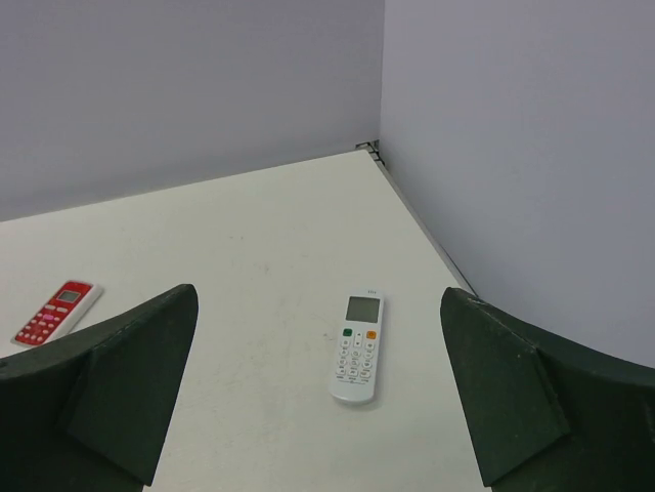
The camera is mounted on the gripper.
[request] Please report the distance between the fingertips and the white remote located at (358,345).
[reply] ~0.298 meters
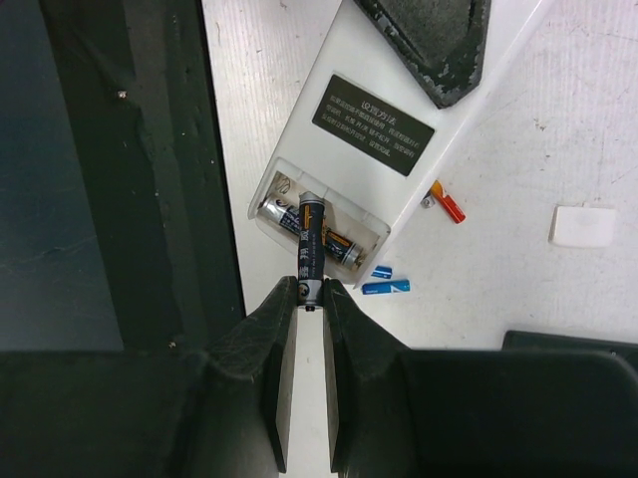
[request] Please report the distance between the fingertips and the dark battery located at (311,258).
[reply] ~0.013 meters
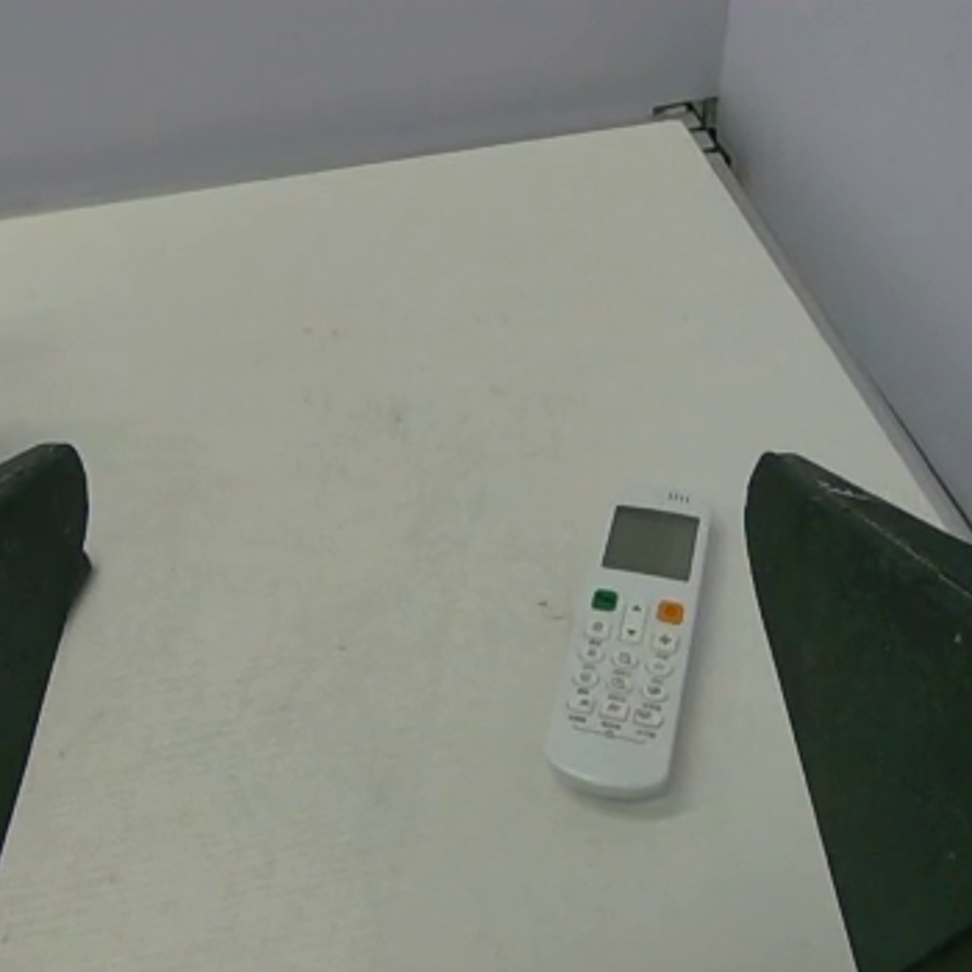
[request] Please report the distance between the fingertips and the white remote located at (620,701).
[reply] ~0.291 meters
